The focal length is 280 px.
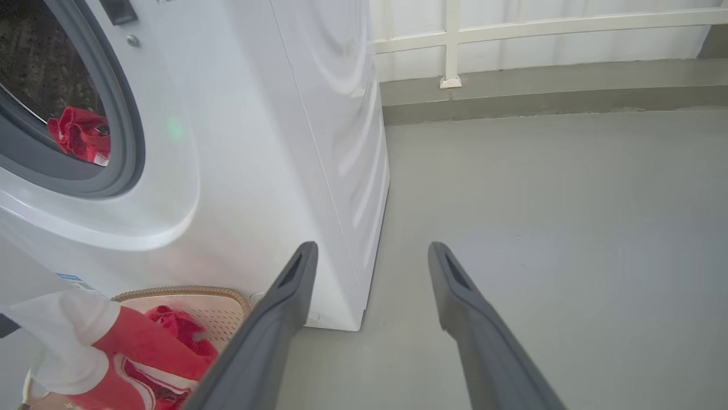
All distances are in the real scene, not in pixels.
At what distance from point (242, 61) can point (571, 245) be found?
1.891 ft

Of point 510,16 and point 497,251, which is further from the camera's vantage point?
point 510,16

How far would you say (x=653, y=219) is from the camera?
49.5 cm

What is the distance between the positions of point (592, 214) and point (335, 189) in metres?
0.53

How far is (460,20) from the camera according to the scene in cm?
83.0

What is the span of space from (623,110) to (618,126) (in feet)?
0.31

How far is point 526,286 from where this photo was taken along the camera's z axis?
450 mm

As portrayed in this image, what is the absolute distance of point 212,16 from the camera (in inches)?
6.18

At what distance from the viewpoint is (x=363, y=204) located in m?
0.43

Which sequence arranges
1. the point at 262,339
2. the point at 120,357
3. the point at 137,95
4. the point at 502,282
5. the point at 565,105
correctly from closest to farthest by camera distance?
the point at 262,339 < the point at 137,95 < the point at 120,357 < the point at 502,282 < the point at 565,105

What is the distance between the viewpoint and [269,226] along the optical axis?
0.919 feet

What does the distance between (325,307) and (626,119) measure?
940mm

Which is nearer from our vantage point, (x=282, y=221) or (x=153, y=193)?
(x=282, y=221)

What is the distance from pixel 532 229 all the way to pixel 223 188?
53.7 centimetres

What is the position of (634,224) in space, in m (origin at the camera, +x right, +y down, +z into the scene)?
(0.504, 0.038, 0.494)

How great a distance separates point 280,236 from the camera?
0.29 meters

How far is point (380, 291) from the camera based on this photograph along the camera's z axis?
1.616 feet

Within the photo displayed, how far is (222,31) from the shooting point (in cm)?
16.2

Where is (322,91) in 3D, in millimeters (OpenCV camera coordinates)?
(-38, -111, 274)

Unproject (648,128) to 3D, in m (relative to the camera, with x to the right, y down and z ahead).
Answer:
(0.753, -0.198, 0.694)

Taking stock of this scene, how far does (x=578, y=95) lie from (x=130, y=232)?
108.3 centimetres

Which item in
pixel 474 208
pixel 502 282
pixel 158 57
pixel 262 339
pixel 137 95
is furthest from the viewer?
pixel 474 208

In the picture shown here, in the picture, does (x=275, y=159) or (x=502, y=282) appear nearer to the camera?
(x=275, y=159)
